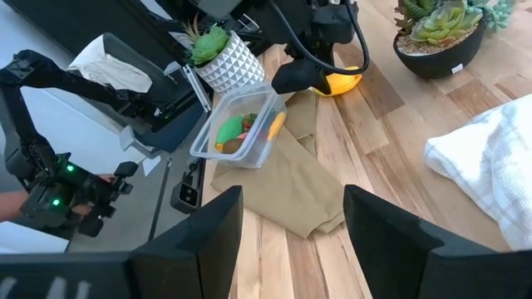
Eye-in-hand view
The banana near <337, 83> — how much sideways and how much up or down to line up? Give it in mm. Just the number. Use signs: + is right and up.
102, 1

Tell me whether the jaws would still fall short of the banana near <337, 83> once pushed 200 millimetres along their axis. Yes or no?
Yes

